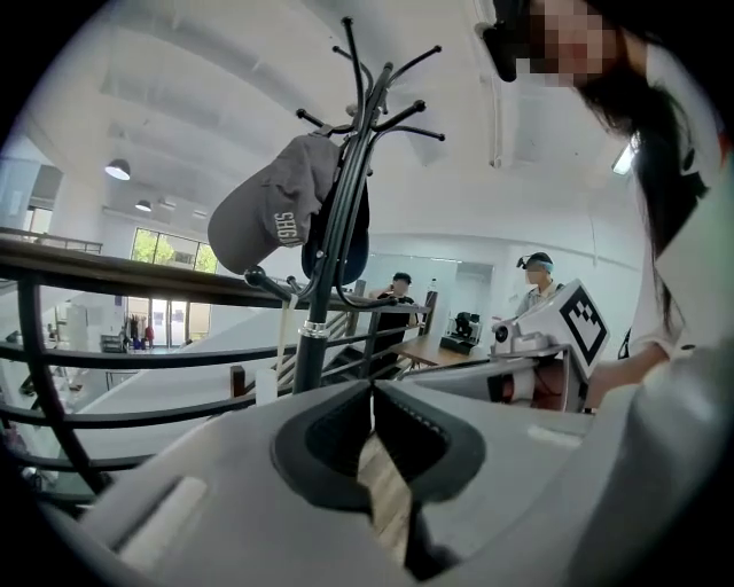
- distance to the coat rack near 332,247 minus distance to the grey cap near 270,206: 79 mm
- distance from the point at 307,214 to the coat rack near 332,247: 74 mm
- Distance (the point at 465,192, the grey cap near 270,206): 3006 mm
